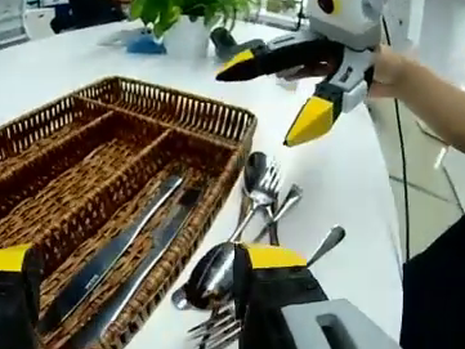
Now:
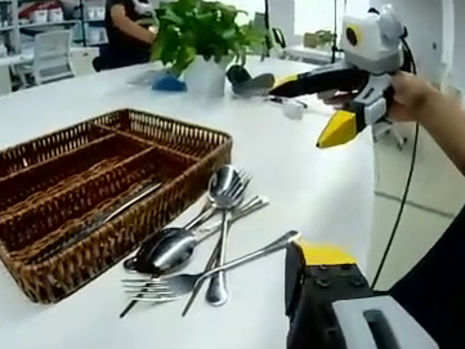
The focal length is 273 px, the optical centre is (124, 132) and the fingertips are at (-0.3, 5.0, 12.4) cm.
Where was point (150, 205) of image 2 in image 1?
[201, 221]
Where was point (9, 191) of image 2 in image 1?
out of view
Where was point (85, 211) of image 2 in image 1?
[100, 227]
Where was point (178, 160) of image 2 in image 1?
[203, 147]
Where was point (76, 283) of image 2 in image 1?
[124, 342]
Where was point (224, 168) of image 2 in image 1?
[256, 154]
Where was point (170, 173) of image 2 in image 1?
[192, 162]
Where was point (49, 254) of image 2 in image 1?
[74, 307]
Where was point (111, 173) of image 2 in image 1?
[127, 171]
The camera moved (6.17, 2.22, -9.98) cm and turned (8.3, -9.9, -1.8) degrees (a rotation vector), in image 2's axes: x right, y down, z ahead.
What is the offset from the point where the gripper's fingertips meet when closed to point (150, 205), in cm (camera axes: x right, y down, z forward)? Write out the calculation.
Same point in image 1: (201, 221)
Lens distortion: small
Corrected for the turn = (201, 221) rotated by (-8.3, 9.9, 1.8) degrees = (258, 279)
Disparity in x = 258 - 150 = 108 px
Pixels from centre = 258 - 124 = 134 px
Depth = (focal length * move right - pixels from centre * move ahead) / disparity = (273 * 6.17 - 134 * (-9.98)) / 108 = (1684.41 - (-1337.32)) / 108 = 3021.73 / 108 = 28.0 cm
Right of the camera: about 2.7 cm
Down from the camera: about 7.7 cm
Offset = (right, down, depth) - fingertips = (2.7, 7.7, 28.0) - (-0.3, 5.0, 12.4) = (3.0, 2.7, 15.6) cm
Between the fingers? no
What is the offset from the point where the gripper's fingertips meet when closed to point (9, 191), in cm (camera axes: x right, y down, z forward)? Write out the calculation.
Same point in image 1: out of view, so can't triangulate
Estimated depth: about 33.4 cm
Right of the camera: about -15.3 cm
Down from the camera: about 7.8 cm
Offset = (right, down, depth) - fingertips = (-15.3, 7.8, 33.4) - (-0.3, 5.0, 12.4) = (-15.0, 2.8, 21.0) cm
Between the fingers? no
